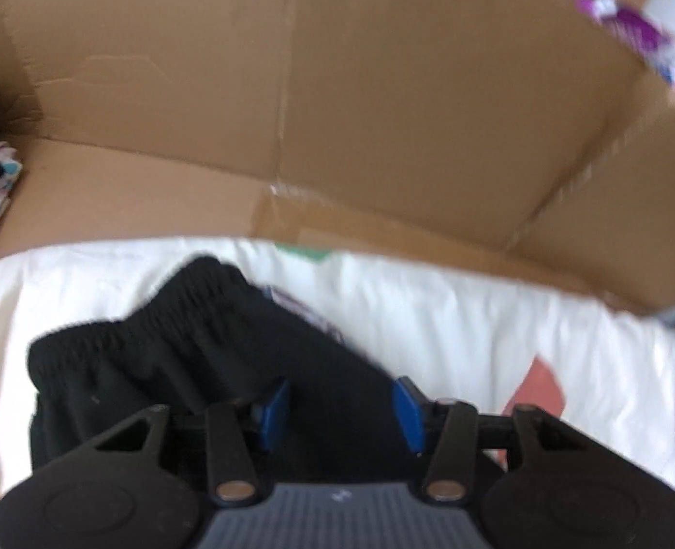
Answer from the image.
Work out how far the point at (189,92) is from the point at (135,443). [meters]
0.261 meters.
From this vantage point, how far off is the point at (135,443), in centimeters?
7.1 centimeters.
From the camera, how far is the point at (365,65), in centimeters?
19.7 centimeters.
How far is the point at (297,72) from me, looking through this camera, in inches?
8.3 inches.
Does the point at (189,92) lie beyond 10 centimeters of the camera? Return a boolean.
True
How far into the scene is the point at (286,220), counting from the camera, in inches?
10.8 inches.
